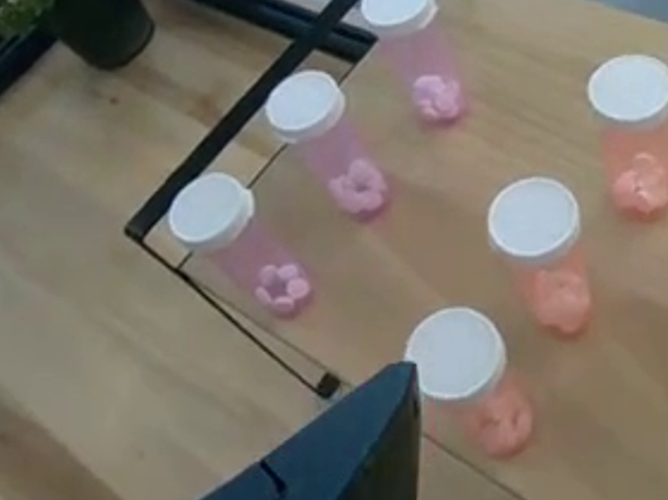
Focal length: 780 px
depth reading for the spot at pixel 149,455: 48 centimetres
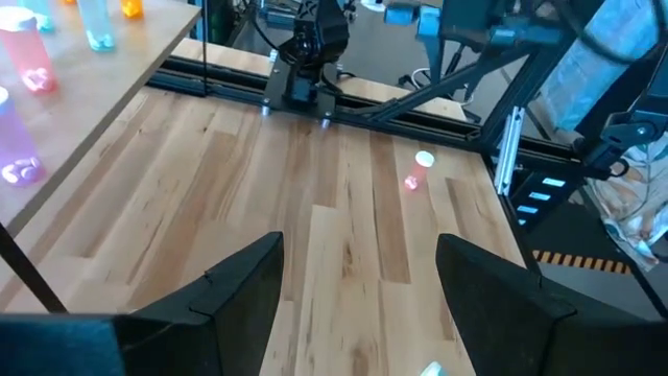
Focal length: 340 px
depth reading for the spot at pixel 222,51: 69 centimetres
